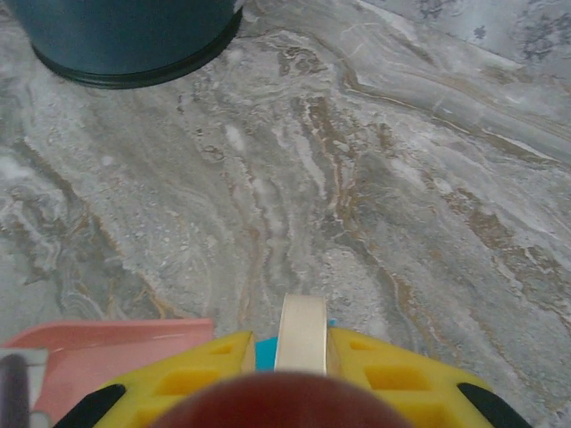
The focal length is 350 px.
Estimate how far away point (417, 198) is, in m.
0.291
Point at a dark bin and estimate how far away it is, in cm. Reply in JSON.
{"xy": [103, 44], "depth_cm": 30.9}
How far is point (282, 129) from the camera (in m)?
0.323
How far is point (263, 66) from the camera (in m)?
0.362
